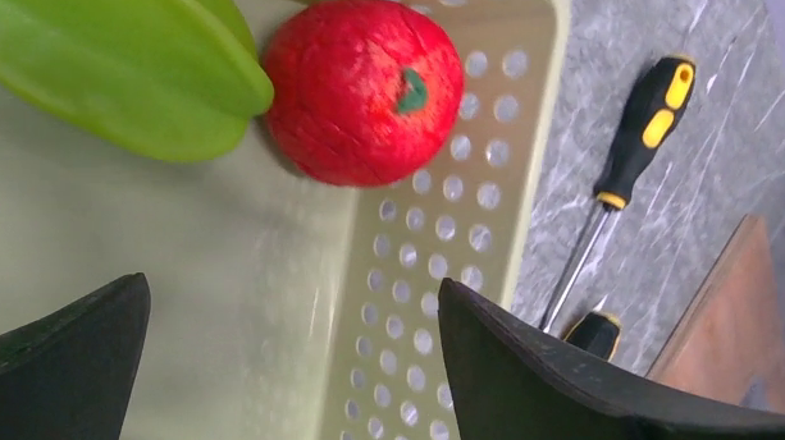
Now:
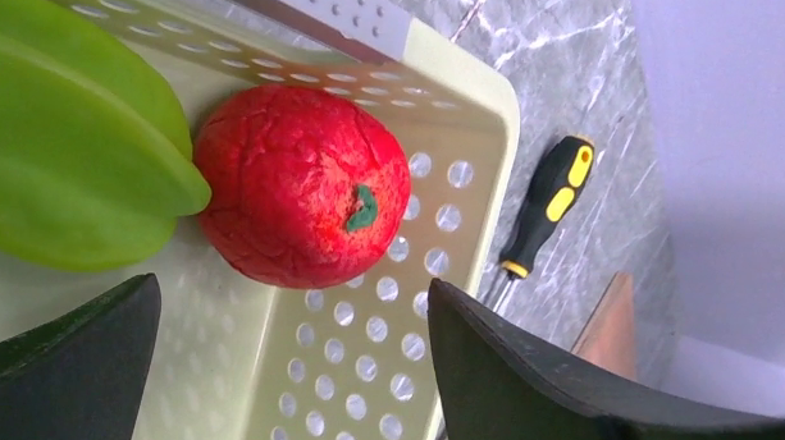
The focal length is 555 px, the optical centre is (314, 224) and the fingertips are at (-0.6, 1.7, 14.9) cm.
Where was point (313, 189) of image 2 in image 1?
[362, 75]
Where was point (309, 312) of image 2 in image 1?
[383, 223]
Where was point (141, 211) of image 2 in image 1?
[215, 105]
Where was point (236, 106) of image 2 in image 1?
[294, 20]
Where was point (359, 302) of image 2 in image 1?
[427, 205]
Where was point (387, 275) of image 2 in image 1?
[450, 174]
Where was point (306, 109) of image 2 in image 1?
[355, 8]
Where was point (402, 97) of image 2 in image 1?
out of view
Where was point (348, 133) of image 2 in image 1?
[394, 23]
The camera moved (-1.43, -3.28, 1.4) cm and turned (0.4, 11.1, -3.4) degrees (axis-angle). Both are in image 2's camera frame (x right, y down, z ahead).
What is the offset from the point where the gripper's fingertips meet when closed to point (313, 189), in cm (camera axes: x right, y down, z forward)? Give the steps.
In image 1: (362, 75)
Lens distortion: small
With the camera's turn undone = (362, 75) rotated by (-0.4, -11.1, 3.4) degrees = (263, 79)
Shift in y = 79 - 189 = -110 px
Pixels from centre = 79 - 224 = -145 px
Depth = (focal length * move down - pixels from centre * move ahead) / shift = (555 * (-3.28) - (-145) * 1.4) / (-110) = (-1820.4 - (-203)) / (-110) = -1617.4 / (-110) = 14.7 cm
Right of the camera = (x - centre x) * depth / focal length = (313 - 314) * 14.7 / 555 = 0.0 cm
Down from the camera = (y - centre y) * depth / focal length = (189 - 224) * 14.7 / 555 = -0.9 cm
From the fingertips = (right, down, depth) - fingertips = (0.0, -0.9, 14.7) - (-0.6, 1.7, 14.9) = (0.6, -2.6, -0.2) cm
Between the fingers? no
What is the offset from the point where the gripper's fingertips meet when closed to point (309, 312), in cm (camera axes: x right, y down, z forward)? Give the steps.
In image 1: (383, 223)
Lens distortion: small
With the camera's turn undone = (383, 223) rotated by (-0.4, -11.1, 3.4) degrees = (275, 228)
Shift in y = 228 - 312 = -84 px
Pixels from centre = 228 - 224 = 4 px
Depth = (focal length * move down - pixels from centre * move ahead) / shift = (555 * (-3.28) - 4 * 1.4) / (-84) = (-1820.4 - 5.6) / (-84) = -1826 / (-84) = 21.7 cm
Right of the camera = (x - centre x) * depth / focal length = (309 - 314) * 21.7 / 555 = -0.2 cm
Down from the camera = (y - centre y) * depth / focal length = (312 - 224) * 21.7 / 555 = 3.4 cm
From the fingertips = (right, down, depth) - fingertips = (-0.2, 3.4, 21.7) - (-0.6, 1.7, 14.9) = (0.4, 1.7, 6.8) cm
Between the fingers? no
